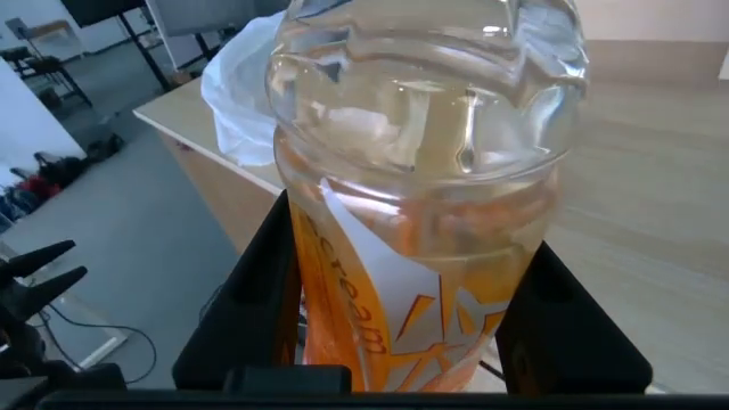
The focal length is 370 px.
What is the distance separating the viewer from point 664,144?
0.373 metres

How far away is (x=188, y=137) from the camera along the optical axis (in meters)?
0.748

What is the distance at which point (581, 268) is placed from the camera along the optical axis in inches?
11.87

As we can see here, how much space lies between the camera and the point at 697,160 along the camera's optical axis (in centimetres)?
34.8

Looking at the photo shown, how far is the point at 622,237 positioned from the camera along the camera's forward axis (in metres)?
0.310

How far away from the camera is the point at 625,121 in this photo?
41.5 cm

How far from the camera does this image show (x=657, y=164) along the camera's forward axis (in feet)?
1.169

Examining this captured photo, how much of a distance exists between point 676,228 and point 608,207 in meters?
0.050

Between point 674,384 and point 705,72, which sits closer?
point 674,384

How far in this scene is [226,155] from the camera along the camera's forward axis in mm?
598

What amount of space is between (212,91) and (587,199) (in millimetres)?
554

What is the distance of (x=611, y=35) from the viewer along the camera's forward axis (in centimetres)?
55.5

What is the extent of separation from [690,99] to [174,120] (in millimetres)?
940

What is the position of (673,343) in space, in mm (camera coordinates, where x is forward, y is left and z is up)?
(245, -206, -91)

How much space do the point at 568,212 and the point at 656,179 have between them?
8.8 cm

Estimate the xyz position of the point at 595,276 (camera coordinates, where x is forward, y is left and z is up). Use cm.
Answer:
(29.3, -18.4, -5.6)

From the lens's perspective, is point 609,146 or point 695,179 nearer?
point 695,179

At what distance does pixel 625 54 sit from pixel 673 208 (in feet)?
1.017

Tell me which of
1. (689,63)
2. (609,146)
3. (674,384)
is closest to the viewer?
(674,384)

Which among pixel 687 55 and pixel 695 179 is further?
pixel 687 55

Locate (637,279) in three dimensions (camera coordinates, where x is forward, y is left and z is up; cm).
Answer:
(28.1, -20.9, -5.6)

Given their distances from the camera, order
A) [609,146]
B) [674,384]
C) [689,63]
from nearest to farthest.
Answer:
[674,384] < [609,146] < [689,63]

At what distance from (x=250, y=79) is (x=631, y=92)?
573 mm
